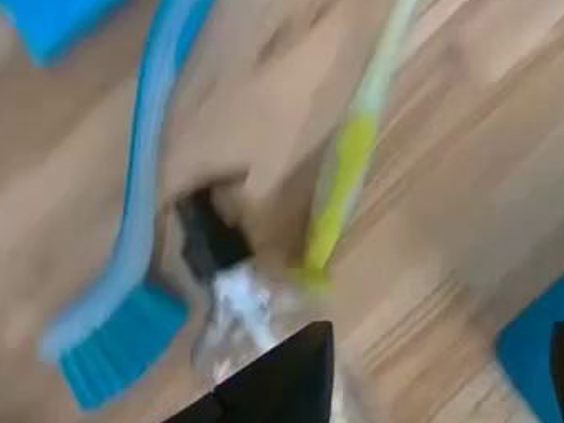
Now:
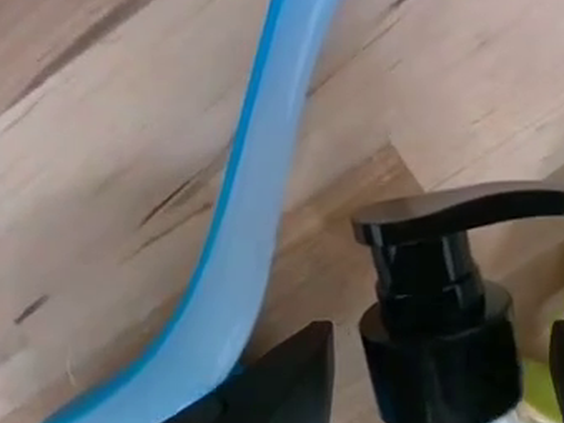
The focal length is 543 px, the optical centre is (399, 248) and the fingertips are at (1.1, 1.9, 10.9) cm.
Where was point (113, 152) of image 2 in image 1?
[84, 180]
